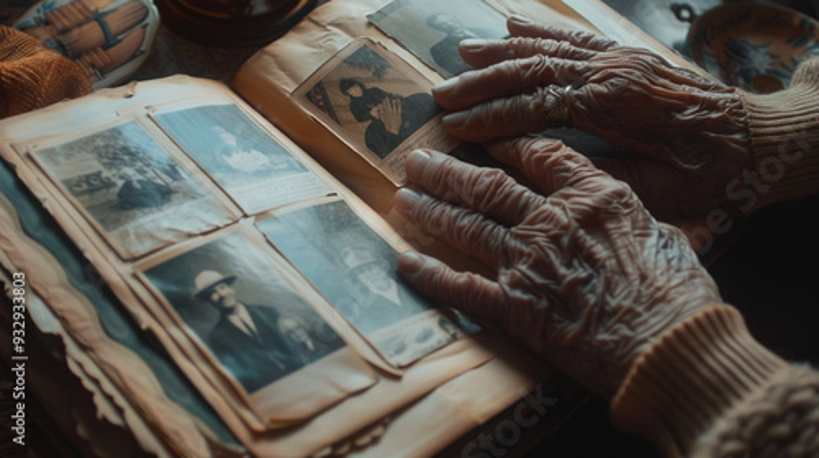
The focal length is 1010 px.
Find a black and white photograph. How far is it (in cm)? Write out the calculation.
Position in the image: (359, 278)
Edges: (282, 213), (434, 349)
Apparent span = √((434 − 282)² + (349 − 213)²) = 204 px
Actual span ≈ 9.5 cm
Depth = focal length × actual span / apparent span = 1010 × 9.5 / 204 = 47.0 cm
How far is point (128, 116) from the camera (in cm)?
50.2
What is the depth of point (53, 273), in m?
0.441
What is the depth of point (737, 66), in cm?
66.7
